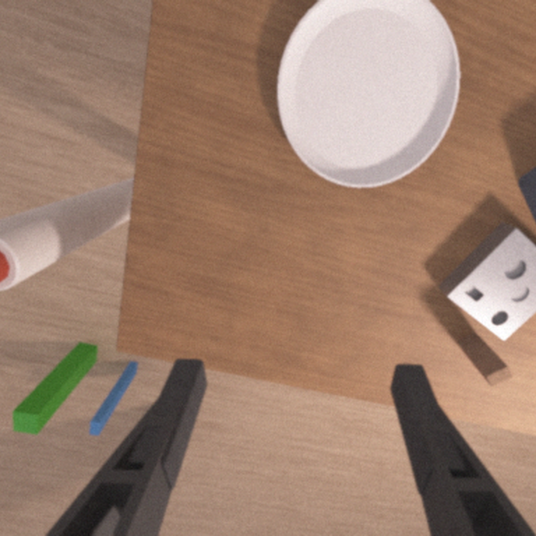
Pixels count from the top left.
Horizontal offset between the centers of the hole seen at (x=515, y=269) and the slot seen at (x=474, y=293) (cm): 6.5 centimeters
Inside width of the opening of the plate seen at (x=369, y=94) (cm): 21.0 centimeters
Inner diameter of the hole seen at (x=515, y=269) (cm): 3.1 centimeters
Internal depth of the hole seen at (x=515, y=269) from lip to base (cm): 0.8 centimeters
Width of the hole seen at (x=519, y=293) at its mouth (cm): 2.8 centimeters
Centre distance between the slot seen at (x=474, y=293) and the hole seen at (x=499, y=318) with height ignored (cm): 6.6 centimeters
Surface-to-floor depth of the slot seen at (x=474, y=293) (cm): 1.1 centimeters
